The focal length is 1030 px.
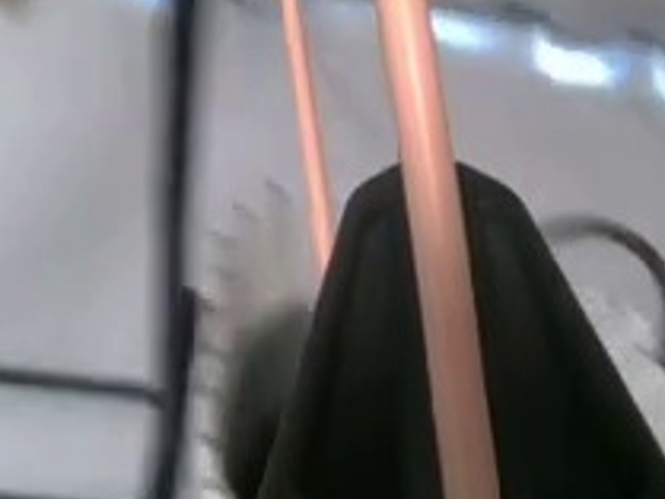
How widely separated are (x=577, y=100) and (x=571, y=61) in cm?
7.0

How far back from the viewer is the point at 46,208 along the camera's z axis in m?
1.29

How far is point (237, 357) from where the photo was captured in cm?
78.5

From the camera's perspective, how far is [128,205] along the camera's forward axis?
1.31 metres

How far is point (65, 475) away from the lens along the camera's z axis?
112.7 cm

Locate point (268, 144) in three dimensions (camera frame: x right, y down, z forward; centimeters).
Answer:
(-8.7, -14.2, 138.5)

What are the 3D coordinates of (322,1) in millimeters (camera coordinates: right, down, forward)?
(-16, -370, 1521)

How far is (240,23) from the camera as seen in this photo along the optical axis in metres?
1.49

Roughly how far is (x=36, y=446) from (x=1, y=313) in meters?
0.17

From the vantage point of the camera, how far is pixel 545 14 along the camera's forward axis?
1547 mm

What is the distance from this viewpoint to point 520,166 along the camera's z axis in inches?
56.80

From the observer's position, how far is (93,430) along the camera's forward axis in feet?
3.79

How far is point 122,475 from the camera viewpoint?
44.79 inches

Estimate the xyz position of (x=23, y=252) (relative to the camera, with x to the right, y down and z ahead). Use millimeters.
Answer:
(-377, 3, 1253)
